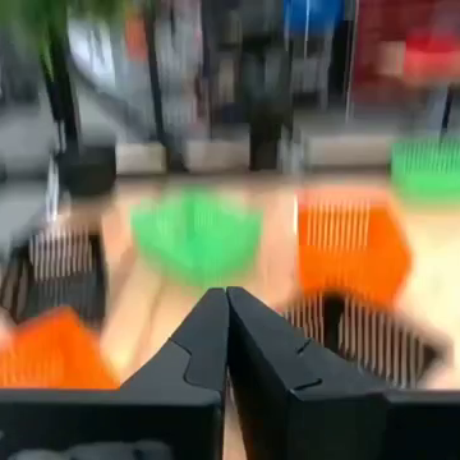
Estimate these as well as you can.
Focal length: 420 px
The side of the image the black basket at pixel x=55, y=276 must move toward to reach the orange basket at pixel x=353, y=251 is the right.
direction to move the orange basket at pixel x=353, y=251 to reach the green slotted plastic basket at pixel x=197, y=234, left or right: left
